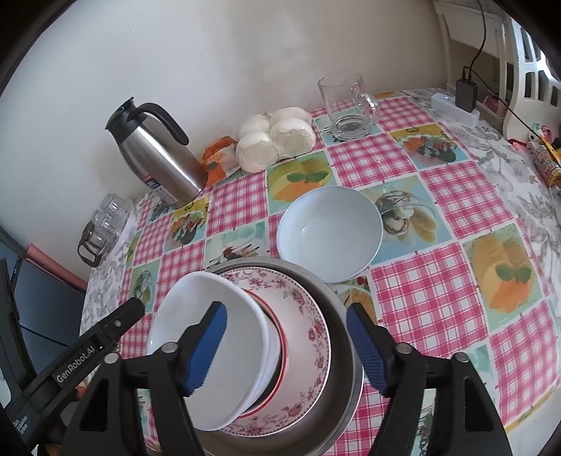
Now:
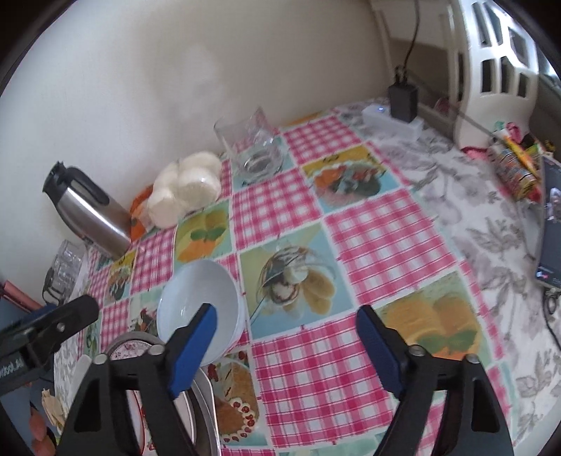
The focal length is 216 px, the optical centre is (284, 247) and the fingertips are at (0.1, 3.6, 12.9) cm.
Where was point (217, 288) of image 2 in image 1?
[348, 210]
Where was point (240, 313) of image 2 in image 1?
[382, 232]
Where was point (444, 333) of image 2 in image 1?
[511, 267]
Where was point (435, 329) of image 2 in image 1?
[506, 262]
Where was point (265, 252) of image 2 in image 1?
[373, 193]
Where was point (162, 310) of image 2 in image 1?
[282, 234]
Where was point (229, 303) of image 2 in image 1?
[367, 222]
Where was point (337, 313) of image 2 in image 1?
[441, 242]
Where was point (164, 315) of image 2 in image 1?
[285, 237]
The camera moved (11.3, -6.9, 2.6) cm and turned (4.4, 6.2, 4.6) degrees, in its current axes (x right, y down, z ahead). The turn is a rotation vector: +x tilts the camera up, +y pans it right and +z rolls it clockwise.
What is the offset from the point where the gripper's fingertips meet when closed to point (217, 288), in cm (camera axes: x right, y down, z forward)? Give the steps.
In image 1: (348, 210)
Lens distortion: small
Without the rotation = (348, 210) rotated by (-4.4, -6.2, -4.6) degrees = (320, 224)
Parallax in x = 320 - 217 = 103 px
Pixels from centre = 320 - 284 = 36 px
Depth = (focal length · move right - pixels from centre · move ahead) / parallax = (216 · 11.3 - 36 · 2.6) / 103 = (2440.8 - 93.6) / 103 = 2347.2 / 103 = 22.8 cm
Right of the camera ≈ -7.4 cm
Down from the camera ≈ 4.5 cm
Offset = (right, down, depth) - fingertips = (-7.4, 4.5, 22.8) - (0.1, 3.6, 12.9) = (-7.5, 0.9, 9.9) cm
Would closing now pinch that exact spot? no
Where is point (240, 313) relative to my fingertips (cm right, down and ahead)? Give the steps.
In image 1: (382, 232)
Lens distortion: too large to triangulate
Depth by eye ≈ 18.4 cm
Right of the camera ≈ -3.9 cm
Down from the camera ≈ 5.9 cm
Offset = (right, down, depth) - fingertips = (-3.9, 5.9, 18.4) - (0.1, 3.6, 12.9) = (-4.0, 2.3, 5.5) cm
Would closing now pinch that exact spot? no
